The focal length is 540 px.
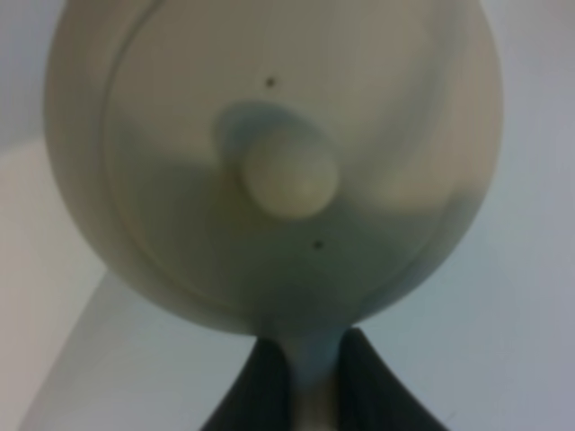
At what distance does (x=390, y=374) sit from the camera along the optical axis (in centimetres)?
9.3

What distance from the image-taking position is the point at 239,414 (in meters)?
0.08

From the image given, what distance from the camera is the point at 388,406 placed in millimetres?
84

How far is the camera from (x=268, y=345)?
0.351 feet

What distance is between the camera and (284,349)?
106mm
